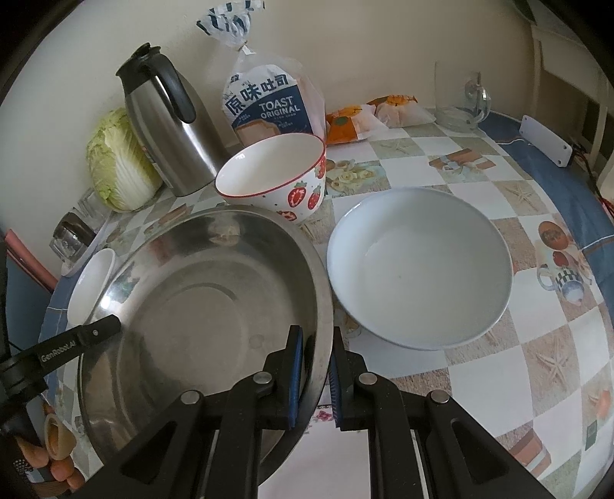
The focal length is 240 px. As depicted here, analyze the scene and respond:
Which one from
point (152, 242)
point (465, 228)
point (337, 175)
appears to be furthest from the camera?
point (337, 175)

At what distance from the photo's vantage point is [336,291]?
0.119 meters

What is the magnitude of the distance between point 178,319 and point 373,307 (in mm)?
159

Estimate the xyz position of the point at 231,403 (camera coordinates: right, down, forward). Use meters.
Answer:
(-0.025, 0.042, 0.063)

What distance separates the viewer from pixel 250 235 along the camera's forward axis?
18.5 centimetres

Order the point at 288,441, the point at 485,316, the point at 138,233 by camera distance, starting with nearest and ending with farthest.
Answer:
the point at 288,441 < the point at 485,316 < the point at 138,233

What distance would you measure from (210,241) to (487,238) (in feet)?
0.735

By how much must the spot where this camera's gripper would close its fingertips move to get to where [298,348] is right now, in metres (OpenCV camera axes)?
(-0.007, -0.002, -0.030)

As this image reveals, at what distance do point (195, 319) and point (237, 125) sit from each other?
0.882 feet

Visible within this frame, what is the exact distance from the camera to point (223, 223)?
0.638ft

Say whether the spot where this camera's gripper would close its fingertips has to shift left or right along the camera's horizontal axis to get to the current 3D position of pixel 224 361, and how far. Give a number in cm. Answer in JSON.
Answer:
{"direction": "left", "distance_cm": 6.2}

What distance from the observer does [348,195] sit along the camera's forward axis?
9.55 inches

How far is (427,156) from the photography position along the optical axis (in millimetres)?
257

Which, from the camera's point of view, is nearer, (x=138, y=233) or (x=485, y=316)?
(x=485, y=316)

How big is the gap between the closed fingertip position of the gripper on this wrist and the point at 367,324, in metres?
0.034

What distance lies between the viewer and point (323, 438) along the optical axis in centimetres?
11.7

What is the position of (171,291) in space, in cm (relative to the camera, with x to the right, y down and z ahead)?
(-13.3, 2.0, 19.6)

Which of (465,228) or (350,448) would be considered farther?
(465,228)

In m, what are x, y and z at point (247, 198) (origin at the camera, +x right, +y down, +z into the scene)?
(-0.052, -0.059, 0.181)

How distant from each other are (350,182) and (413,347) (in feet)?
0.683

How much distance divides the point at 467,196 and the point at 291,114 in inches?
9.44

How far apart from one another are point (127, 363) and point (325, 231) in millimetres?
237

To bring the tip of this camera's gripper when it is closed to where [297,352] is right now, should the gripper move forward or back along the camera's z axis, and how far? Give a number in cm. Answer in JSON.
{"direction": "back", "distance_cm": 3.3}

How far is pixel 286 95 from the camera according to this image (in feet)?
0.783

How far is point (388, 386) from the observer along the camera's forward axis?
0.235 feet

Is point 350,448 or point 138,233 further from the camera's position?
point 138,233

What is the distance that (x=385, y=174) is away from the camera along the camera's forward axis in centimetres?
25.1
